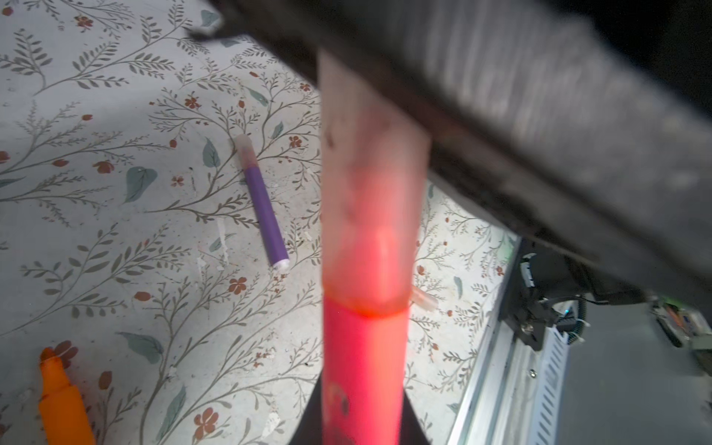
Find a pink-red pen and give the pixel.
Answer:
(364, 362)

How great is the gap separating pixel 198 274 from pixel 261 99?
198 mm

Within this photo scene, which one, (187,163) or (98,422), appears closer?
(98,422)

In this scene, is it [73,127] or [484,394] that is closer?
[73,127]

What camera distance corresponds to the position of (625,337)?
0.443m

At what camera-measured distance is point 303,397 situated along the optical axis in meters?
0.200

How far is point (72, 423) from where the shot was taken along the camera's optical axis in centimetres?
13.9

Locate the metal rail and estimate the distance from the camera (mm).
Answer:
(501, 366), 301 mm

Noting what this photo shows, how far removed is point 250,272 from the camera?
0.715ft

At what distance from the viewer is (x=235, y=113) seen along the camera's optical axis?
0.891ft

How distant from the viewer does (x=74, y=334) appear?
0.523 ft

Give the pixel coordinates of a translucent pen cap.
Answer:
(369,193)

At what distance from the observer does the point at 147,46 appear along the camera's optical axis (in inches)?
10.08

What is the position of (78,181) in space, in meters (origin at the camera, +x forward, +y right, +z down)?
(0.189, -0.212, -0.029)

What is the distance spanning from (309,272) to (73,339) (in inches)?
6.29

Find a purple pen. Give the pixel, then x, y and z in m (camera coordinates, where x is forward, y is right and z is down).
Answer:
[262, 204], at (0.233, -0.088, -0.015)

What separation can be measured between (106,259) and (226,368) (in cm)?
11.3

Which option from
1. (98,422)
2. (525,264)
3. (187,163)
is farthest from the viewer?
(525,264)

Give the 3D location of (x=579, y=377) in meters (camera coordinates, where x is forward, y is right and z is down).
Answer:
(0.351, 0.313, 0.204)

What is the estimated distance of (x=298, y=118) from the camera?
1.008 ft

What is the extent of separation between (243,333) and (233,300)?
0.085 ft
